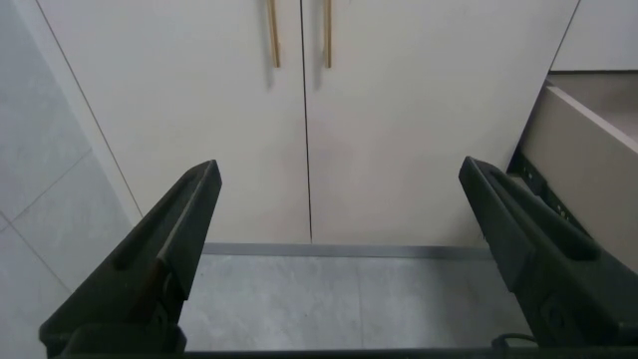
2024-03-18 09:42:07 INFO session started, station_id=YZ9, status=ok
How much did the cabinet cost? Can't tell from the photo.
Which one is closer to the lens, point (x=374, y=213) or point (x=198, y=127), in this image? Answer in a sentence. Checking point (x=374, y=213) against point (x=198, y=127), the one with less depth is point (x=198, y=127).
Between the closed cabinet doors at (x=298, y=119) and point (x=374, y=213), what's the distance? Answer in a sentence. The closed cabinet doors at (x=298, y=119) and point (x=374, y=213) sit about 30.2 centimetres from each other.
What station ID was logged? The logged station ID is YZ9.
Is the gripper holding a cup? No, it's empty.
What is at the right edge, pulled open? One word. Drawer
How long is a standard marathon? About 42.2 kilometres.
